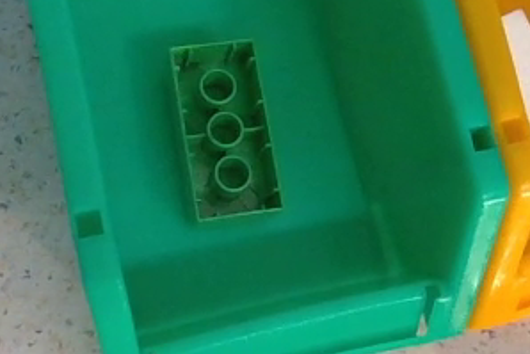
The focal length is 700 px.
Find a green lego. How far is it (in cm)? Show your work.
Location: (226, 141)
Endpoints: (210, 45), (239, 213)
Size in the image = sqrt((239 - 210)^2 + (213 - 45)^2) = 170 px
Physical size ≈ 6.1 cm
Distance from the camera = focal length * physical size / size in the image = 700 * 6.1 / 170 = 25.1 cm
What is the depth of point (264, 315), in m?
0.218
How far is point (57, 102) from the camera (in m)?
0.183
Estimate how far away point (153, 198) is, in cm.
25.8
